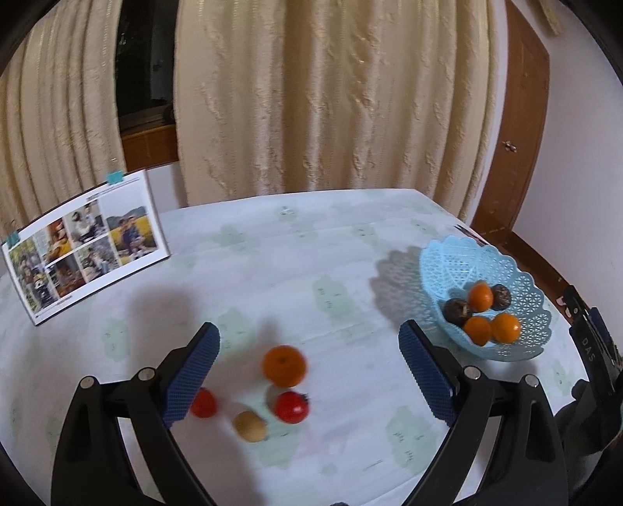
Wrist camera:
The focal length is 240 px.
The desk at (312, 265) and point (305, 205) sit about 16.7 centimetres from each other.
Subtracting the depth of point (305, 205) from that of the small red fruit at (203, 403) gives -29.8 centimetres.
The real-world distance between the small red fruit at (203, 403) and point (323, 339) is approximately 13.6 centimetres.
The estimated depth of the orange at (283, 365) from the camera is 18.5 centimetres.
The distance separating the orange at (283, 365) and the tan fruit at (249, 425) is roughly 6.0 centimetres.
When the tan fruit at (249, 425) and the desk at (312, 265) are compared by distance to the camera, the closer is the tan fruit.
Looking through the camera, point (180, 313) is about 25.0 centimetres away.
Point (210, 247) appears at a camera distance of 35.1 centimetres.
